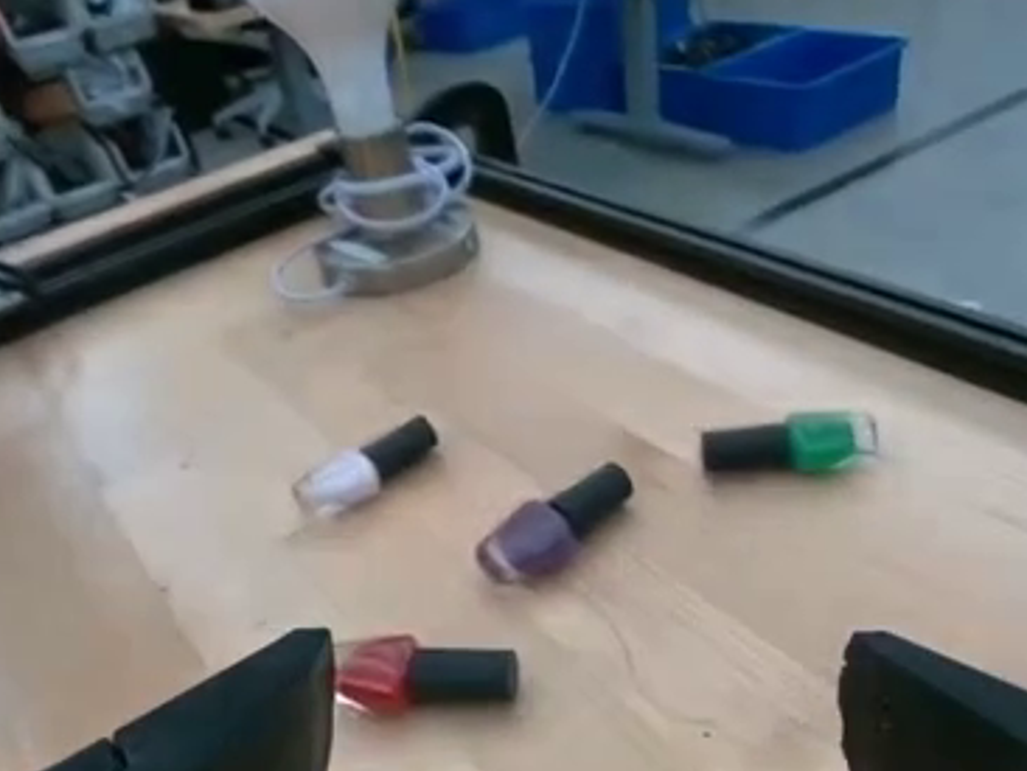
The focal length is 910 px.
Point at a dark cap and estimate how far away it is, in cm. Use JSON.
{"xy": [453, 674], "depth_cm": 27.0}
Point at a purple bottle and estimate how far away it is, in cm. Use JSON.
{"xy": [528, 548], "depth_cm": 30.8}
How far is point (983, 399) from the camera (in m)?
0.35
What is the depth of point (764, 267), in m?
0.43
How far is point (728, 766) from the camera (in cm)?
24.6
